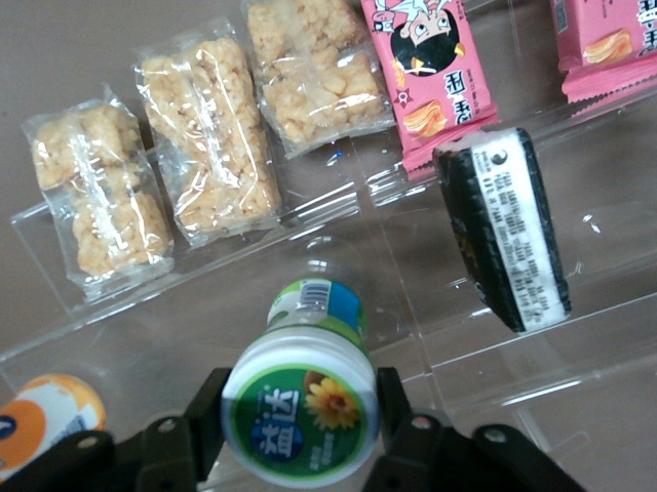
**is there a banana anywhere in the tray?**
no, there isn't one.

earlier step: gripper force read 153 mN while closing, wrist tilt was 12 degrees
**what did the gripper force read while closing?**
the gripper force read 153 mN while closing.

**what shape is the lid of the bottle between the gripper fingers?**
the lid is round.

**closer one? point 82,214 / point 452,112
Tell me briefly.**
point 452,112

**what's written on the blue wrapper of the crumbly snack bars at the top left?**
those snack bars are in clear wrappers, not blue ones.

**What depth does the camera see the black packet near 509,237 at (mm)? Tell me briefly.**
Roughly 143 millimetres from the viewpoint.

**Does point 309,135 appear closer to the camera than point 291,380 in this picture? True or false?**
false

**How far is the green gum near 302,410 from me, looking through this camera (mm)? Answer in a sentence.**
Its depth is about 130 millimetres.

